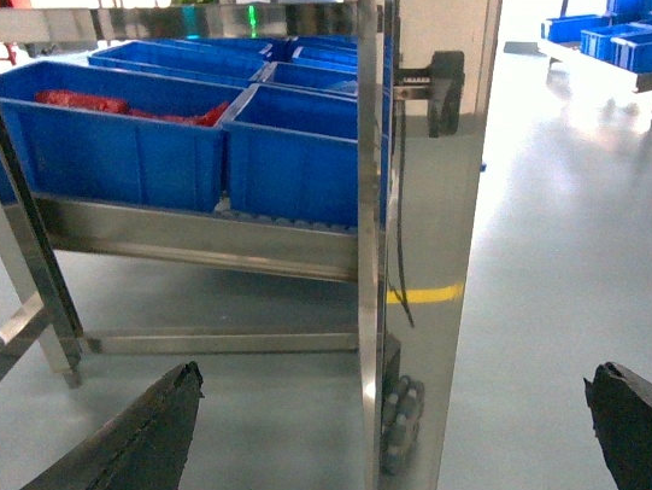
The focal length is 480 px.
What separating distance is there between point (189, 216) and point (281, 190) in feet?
0.571

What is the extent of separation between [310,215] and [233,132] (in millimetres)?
211

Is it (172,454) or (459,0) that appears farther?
(459,0)

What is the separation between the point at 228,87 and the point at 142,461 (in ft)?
3.771

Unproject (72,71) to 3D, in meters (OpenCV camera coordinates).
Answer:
(-0.574, -0.392, 1.130)

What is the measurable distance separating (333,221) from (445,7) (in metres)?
0.784

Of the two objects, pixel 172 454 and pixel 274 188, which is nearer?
pixel 172 454

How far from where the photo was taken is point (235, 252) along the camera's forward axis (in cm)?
92.3

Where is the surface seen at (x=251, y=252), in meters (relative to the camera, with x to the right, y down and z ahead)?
(-0.142, 0.015, 0.923)

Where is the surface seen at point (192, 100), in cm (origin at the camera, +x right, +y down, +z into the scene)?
(-31.1, -33.5, 114.8)

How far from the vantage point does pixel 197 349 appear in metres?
1.009

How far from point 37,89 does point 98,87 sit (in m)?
0.122

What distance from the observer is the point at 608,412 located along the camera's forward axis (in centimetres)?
8.9

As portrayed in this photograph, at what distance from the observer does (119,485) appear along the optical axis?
0.231 ft

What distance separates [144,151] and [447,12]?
0.801 meters

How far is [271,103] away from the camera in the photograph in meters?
1.164

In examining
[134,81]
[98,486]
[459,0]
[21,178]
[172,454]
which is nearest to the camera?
[98,486]

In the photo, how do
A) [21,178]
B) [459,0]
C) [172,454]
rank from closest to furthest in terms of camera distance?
[172,454], [459,0], [21,178]

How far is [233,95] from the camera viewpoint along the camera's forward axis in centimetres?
114.1

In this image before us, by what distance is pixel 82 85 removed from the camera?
1144 millimetres

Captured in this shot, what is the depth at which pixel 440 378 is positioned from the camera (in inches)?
10.04

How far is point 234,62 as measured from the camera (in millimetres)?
1523

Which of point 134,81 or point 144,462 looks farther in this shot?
point 134,81
